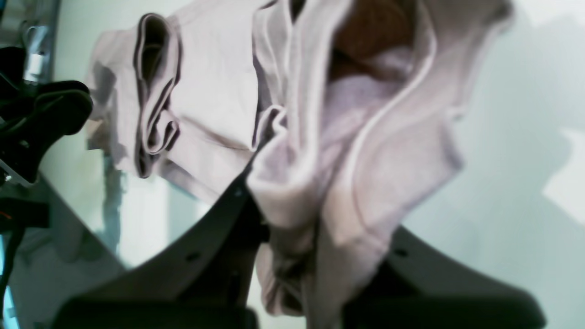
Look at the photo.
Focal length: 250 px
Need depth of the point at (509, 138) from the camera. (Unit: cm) 10.7
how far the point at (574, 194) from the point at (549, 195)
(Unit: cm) 0.8
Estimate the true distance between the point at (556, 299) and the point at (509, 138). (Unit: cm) 6.8
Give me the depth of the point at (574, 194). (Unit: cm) 9.6
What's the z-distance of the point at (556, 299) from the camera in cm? 9.9
